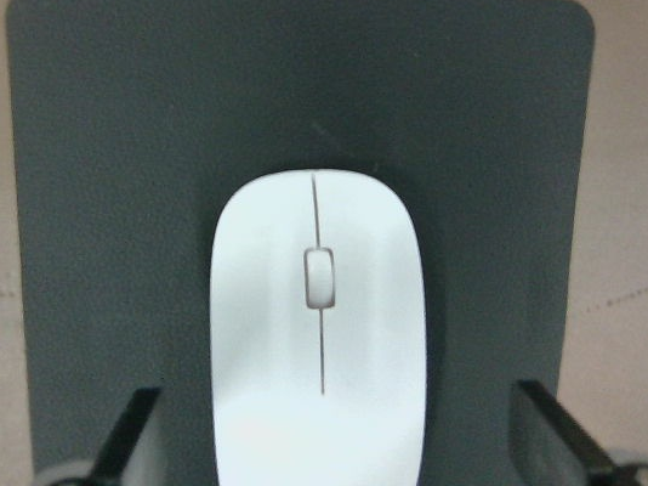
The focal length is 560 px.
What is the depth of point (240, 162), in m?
0.162
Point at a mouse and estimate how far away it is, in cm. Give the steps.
Pixel: (318, 290)
Edge pixels: (210, 327), (424, 327)
Span in the image = 424 - 210 = 214 px
Actual span ≈ 5.6 cm
Depth = focal length × actual span / span in the image = 560 × 5.6 / 214 = 14.7 cm
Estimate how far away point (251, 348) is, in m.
0.146
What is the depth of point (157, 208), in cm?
16.2
